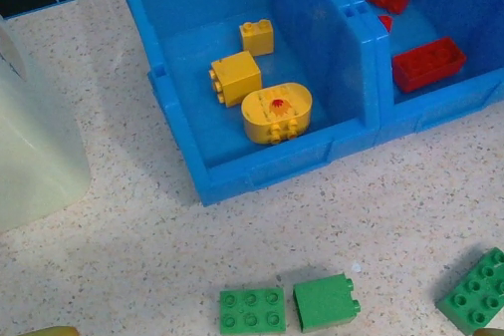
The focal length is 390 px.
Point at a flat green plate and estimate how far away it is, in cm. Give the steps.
Position in the image: (250, 311)
Edge pixels: (219, 313), (284, 309)
Span in pixels = sqrt((284 - 219)^2 + (313 - 309)^2) = 65 px
Actual span ≈ 4.8 cm
Depth = focal length * actual span / span in pixels = 390 * 4.8 / 65 = 28.8 cm
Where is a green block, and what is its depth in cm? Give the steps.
Position in the image: (327, 302)
Edge pixels: (297, 309), (351, 296)
Span in pixels = sqrt((351 - 297)^2 + (309 - 296)^2) = 56 px
Actual span ≈ 4.0 cm
Depth = focal length * actual span / span in pixels = 390 * 4.0 / 56 = 27.9 cm
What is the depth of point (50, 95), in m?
0.330
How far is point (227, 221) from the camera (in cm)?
33.7
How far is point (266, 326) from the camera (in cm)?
28.1
